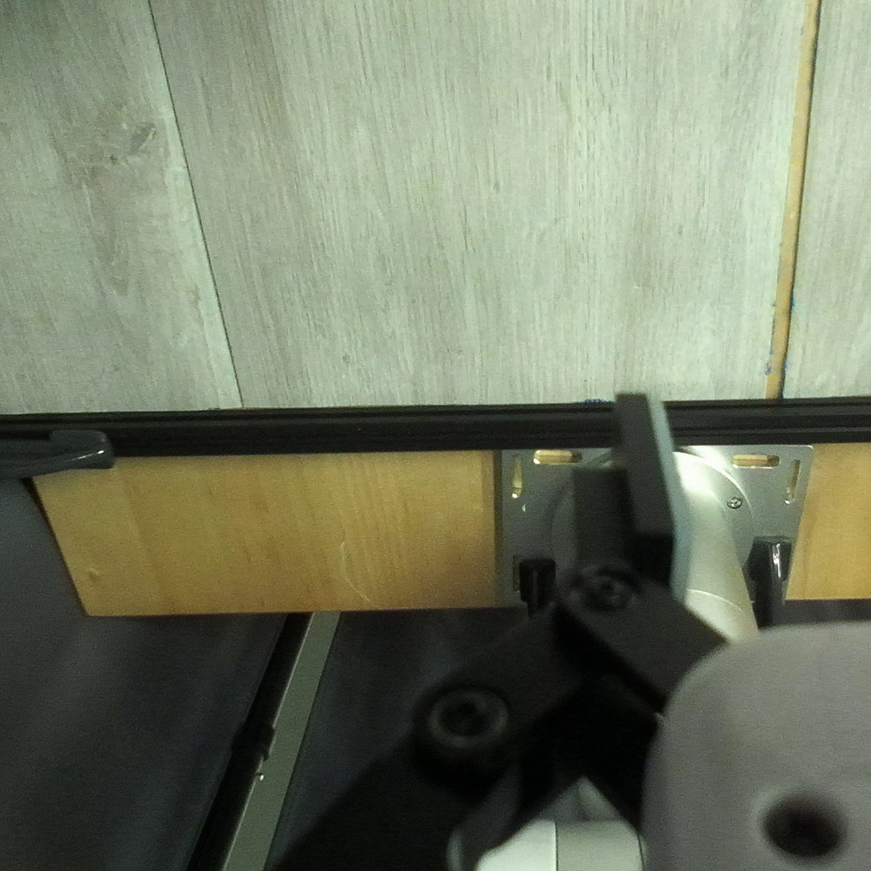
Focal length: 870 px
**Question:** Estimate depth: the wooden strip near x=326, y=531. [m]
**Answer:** Around 0.556 m.

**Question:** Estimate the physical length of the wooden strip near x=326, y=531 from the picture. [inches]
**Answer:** Around 11.2 in.

